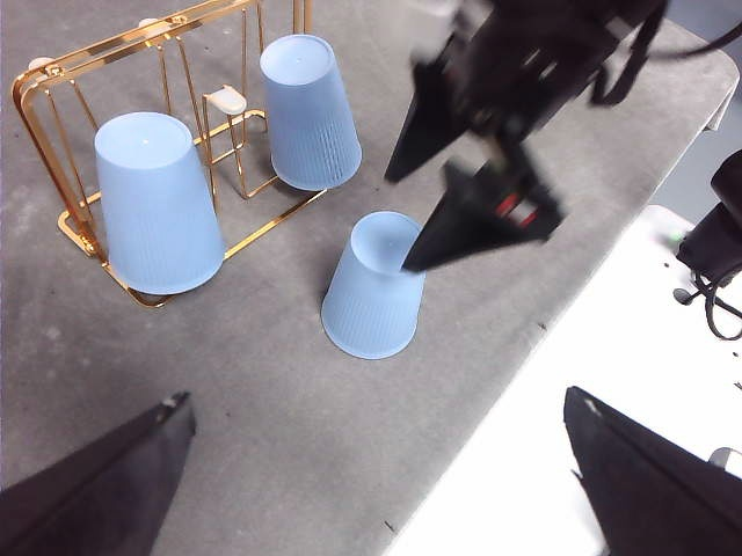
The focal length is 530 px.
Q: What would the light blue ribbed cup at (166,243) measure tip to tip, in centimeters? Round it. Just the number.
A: 13
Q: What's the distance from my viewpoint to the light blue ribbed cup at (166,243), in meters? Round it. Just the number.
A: 0.36
